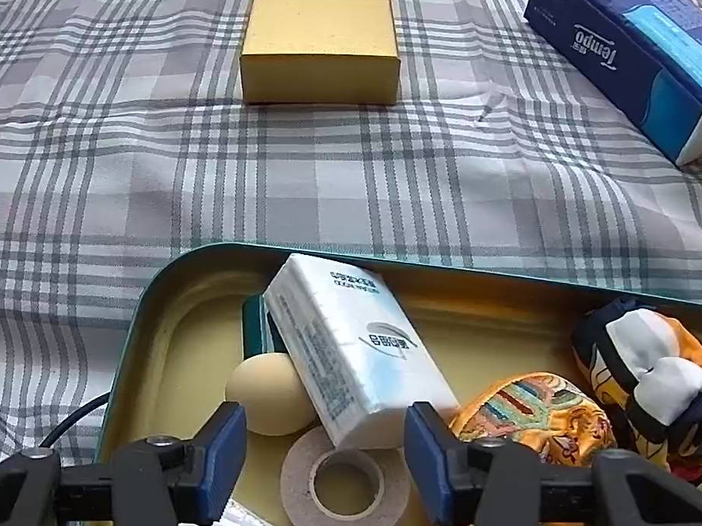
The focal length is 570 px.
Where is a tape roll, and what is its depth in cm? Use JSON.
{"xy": [346, 488], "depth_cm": 21.4}
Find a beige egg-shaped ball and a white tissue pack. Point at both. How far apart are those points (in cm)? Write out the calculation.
Beige egg-shaped ball: pixel (266, 396), depth ~ 21.0 cm
White tissue pack: pixel (354, 351), depth ~ 19.3 cm
Offset in the image plane ~ 3.7 cm
Depth offset = 21.0 - 19.3 = 1.7 cm
Straight-line distance = sqrt(offset in the image plane**2 + depth offset**2) = sqrt(3.7**2 + 1.7**2) = 4.1 cm
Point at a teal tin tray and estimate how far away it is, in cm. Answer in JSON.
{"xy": [200, 274], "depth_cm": 24.7}
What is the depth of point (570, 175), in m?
0.28
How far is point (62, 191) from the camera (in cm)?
28.5
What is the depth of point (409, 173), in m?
0.29
